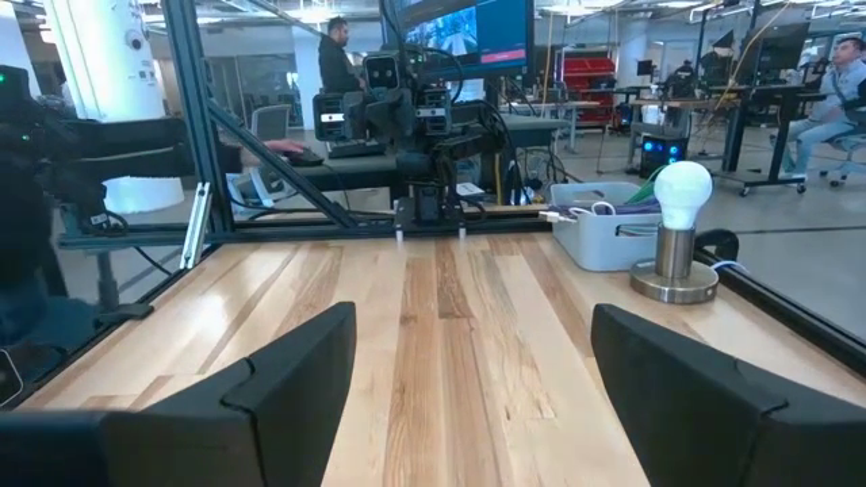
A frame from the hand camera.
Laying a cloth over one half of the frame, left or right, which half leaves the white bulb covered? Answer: right
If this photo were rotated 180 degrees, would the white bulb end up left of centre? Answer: yes
